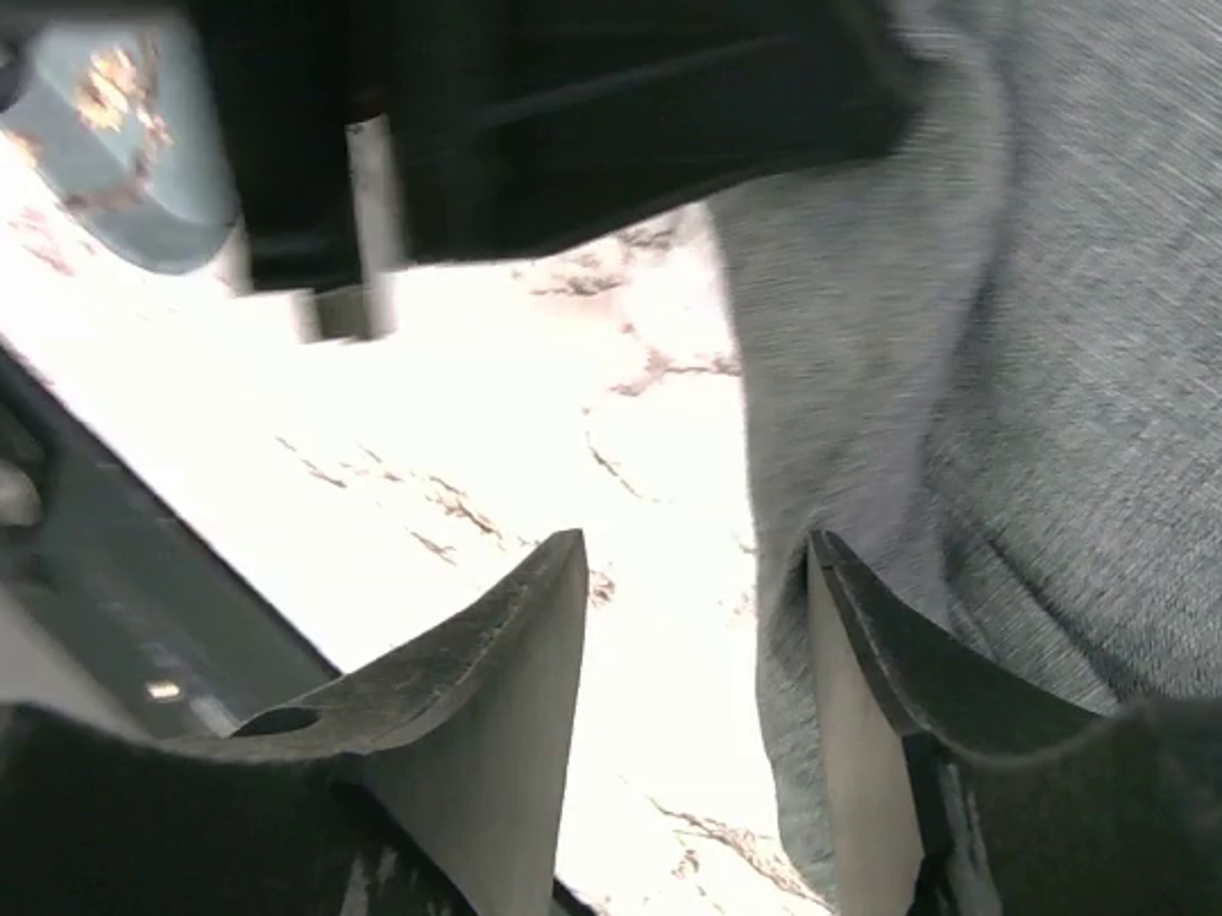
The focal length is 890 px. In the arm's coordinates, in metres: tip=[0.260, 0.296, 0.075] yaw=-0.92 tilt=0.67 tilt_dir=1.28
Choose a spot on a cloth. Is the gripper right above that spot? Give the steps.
Cloth: at (1096, 357)
Spot straight below the gripper: (780, 474)
Offset right in the image ~ 0.055 m
Offset up in the image ~ 0.025 m
Image right, in the arm's axes = (cos(yaw), sin(yaw)) = (cos(-0.92), sin(-0.92)) = (0.606, -0.796)
Image up, in the arm's axes = (-sin(yaw), cos(yaw)) = (0.796, 0.606)
Move = offset right * image right + offset up * image up = 0.055 * (0.606, -0.796) + 0.025 * (0.796, 0.606) = (0.053, -0.029) m
New position = tip + move = (0.260, 0.296) + (0.053, -0.029) = (0.313, 0.267) m
Length of the move = sqrt(0.053**2 + (-0.029)**2) = 0.060 m
Lined up (within 0.02 m)? 0.060 >= 0.02, so no
